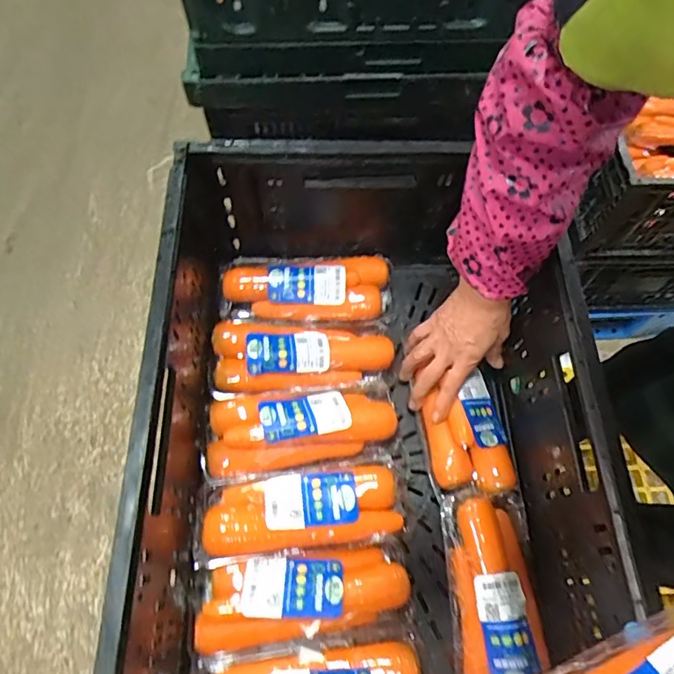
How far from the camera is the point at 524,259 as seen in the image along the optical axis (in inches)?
19.03

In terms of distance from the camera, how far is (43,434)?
128.8cm

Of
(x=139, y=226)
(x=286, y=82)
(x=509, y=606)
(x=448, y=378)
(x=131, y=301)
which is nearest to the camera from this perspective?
(x=509, y=606)

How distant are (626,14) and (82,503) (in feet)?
4.420

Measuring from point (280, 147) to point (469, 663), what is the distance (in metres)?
0.547

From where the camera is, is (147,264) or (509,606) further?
(147,264)

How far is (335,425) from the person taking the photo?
57.6 centimetres

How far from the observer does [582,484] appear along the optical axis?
45.2 cm

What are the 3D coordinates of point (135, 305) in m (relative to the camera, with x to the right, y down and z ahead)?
(-0.586, -0.092, 1.484)

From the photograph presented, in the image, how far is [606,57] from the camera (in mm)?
303

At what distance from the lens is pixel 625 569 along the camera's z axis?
1.272 feet

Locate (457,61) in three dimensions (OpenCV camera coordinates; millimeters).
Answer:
(185, -422, 773)

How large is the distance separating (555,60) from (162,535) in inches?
20.81

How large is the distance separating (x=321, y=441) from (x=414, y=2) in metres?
0.600

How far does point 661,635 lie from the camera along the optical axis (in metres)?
0.261

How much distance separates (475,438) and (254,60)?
64.1 cm

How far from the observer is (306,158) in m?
0.535

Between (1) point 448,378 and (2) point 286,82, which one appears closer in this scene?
(1) point 448,378

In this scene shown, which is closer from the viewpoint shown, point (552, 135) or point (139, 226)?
point (552, 135)

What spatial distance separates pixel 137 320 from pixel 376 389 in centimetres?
103.0

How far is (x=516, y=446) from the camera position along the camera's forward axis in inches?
23.22

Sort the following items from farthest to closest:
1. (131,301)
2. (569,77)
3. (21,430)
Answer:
(131,301) > (21,430) > (569,77)

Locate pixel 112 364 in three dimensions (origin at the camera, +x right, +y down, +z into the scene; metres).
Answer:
(-0.610, 0.073, 1.384)
